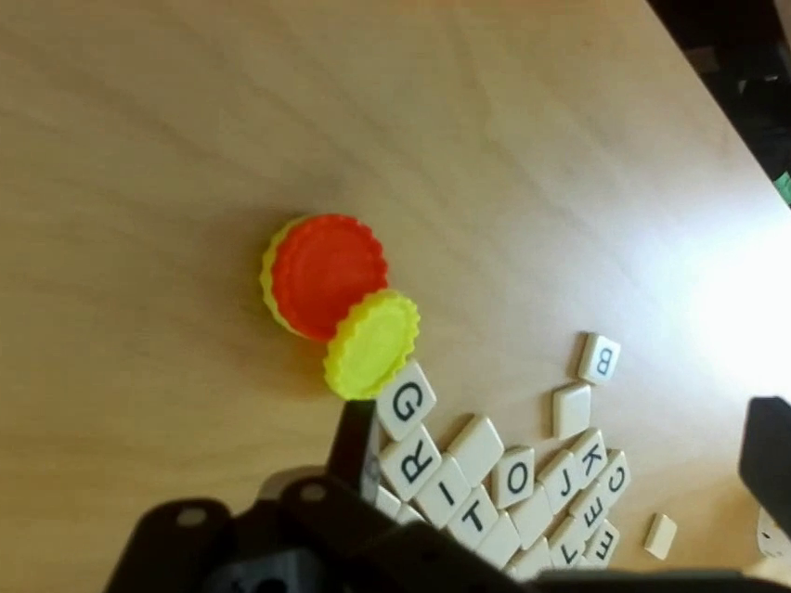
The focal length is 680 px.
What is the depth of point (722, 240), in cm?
32.5
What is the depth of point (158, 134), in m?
0.145
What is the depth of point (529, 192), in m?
0.227
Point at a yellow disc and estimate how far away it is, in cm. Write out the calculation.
Pixel: (371, 344)
Opposite edges: (332, 389), (410, 300)
Apparent size = sqrt((410 - 332)^2 + (389 - 300)^2) = 118 px
Physical size: about 3.1 cm
Distance from the camera = focal length * physical size / apparent size = 680 * 3.1 / 118 = 17.9 cm
